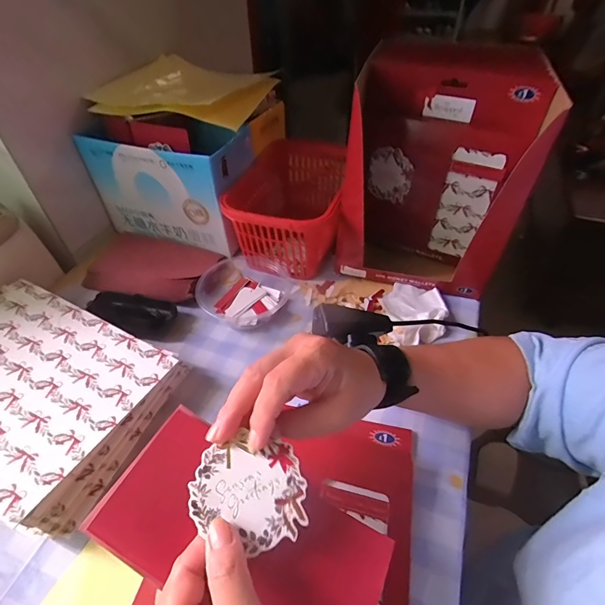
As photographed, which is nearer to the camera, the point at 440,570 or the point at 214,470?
the point at 214,470

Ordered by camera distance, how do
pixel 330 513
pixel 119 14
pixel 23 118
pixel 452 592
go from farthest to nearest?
pixel 119 14 → pixel 23 118 → pixel 452 592 → pixel 330 513

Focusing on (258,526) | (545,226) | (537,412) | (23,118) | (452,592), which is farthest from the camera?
(545,226)

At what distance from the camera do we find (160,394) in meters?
0.388

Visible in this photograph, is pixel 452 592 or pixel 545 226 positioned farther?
pixel 545 226

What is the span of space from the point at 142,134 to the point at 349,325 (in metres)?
0.375

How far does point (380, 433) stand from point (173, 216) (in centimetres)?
41.2

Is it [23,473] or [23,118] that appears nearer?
[23,473]

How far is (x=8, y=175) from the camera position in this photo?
0.473 meters

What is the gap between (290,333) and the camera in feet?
1.521

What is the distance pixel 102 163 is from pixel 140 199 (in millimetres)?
66

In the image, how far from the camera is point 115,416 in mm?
337

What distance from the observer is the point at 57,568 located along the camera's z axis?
0.981 feet

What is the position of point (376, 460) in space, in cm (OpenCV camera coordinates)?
(6.8, 14.5, 34.1)

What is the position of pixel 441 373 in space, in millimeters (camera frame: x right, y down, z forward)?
(121, 61, 322)

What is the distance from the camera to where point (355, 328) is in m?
0.332

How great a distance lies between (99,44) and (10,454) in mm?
539

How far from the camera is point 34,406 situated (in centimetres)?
34.5

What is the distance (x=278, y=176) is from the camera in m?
0.617

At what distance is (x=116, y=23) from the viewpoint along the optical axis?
54.2cm

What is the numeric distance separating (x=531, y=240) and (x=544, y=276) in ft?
0.523

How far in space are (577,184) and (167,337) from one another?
1418 millimetres

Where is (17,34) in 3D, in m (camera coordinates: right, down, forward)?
(-0.331, -0.310, 0.431)
